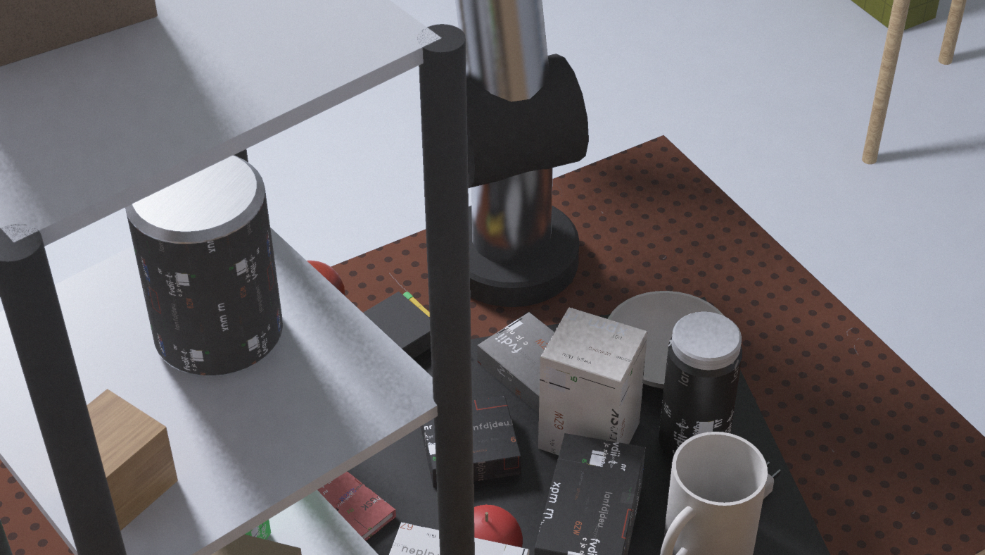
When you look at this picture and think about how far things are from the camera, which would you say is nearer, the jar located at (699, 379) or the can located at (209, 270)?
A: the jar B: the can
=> B
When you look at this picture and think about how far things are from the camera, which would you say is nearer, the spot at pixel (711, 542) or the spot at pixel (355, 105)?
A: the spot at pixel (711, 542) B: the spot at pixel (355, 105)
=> A
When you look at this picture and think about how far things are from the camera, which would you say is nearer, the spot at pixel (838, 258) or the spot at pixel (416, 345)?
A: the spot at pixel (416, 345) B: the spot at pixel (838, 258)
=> A
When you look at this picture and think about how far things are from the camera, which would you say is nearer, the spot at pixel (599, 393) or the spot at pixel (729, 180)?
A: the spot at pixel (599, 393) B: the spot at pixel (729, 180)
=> A
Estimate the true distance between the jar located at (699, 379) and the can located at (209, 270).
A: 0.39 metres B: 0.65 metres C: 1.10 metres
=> B
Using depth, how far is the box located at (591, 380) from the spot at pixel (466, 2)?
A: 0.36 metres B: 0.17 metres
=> A
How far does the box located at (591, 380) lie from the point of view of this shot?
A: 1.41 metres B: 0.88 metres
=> A
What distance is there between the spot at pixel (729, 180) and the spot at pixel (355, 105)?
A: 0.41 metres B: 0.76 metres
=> B
